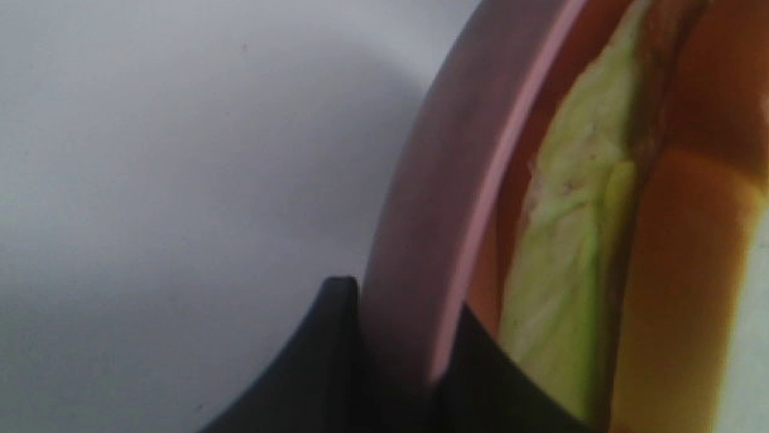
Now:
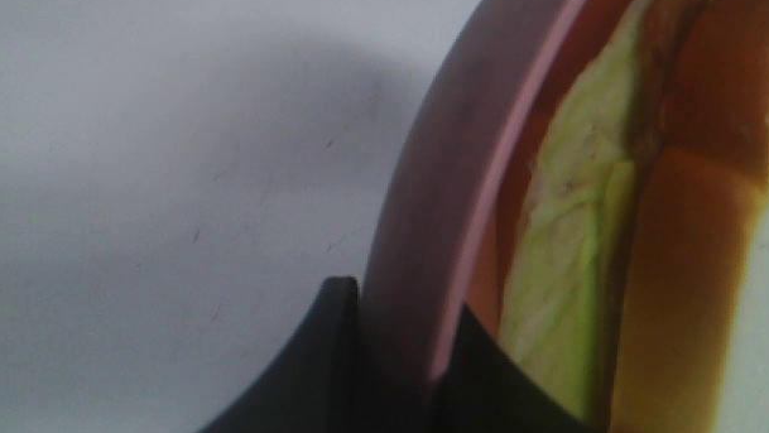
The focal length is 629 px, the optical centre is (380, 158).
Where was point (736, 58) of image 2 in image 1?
moved
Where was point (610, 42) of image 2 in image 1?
moved
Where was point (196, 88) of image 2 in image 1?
[37, 341]
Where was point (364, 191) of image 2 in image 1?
out of view
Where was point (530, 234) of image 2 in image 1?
moved
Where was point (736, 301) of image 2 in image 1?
moved
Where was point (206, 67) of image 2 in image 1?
[57, 315]
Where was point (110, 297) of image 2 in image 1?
out of view
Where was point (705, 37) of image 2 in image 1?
moved
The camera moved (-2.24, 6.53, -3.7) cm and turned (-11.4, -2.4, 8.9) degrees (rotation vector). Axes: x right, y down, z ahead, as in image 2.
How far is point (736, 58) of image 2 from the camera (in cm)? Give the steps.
In image 1: it moved, so can't triangulate
Estimated depth ≈ 10.9 cm
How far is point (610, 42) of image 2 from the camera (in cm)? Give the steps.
In image 1: it moved, so can't triangulate
Estimated depth ≈ 11.5 cm
